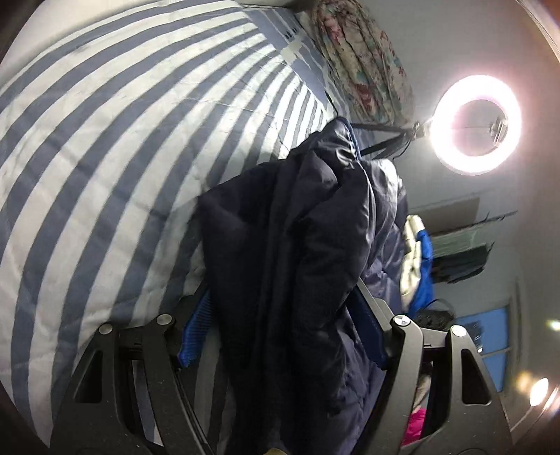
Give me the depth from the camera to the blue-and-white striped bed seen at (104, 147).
7.8 cm
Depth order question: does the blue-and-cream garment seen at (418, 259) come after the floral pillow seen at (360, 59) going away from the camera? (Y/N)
N
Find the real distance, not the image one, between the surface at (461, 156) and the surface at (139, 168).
54.4 cm
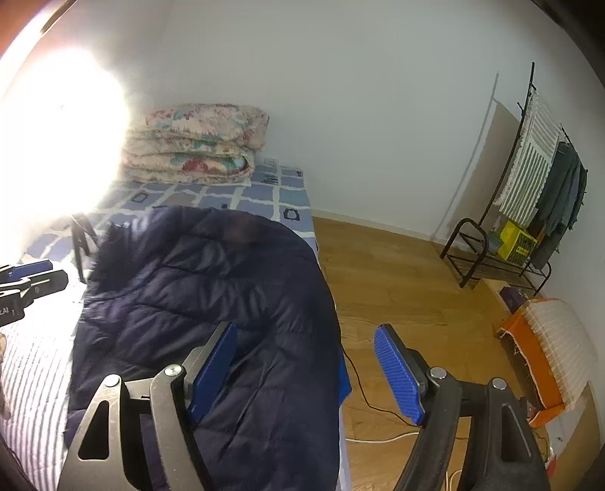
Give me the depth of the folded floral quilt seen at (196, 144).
72.5 cm
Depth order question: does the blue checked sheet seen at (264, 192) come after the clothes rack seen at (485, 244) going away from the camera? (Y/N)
N
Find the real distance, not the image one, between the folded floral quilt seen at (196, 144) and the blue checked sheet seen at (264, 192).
33.3 cm
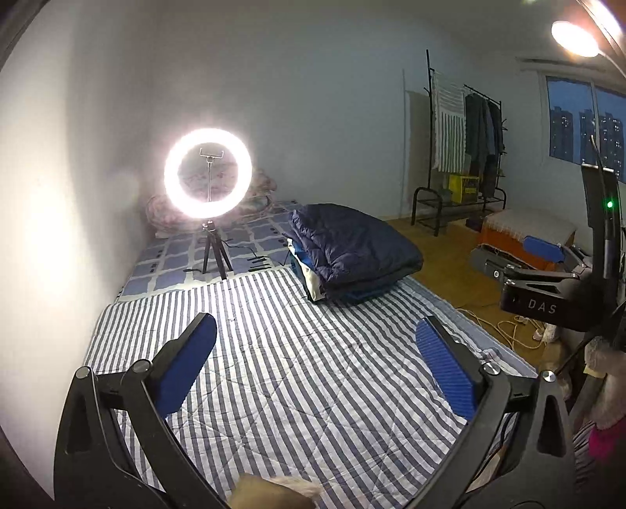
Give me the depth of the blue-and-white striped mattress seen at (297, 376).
41.3 cm
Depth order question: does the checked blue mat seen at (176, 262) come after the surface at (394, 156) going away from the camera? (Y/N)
N
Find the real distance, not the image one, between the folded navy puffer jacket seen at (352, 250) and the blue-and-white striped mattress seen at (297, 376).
30.5 cm
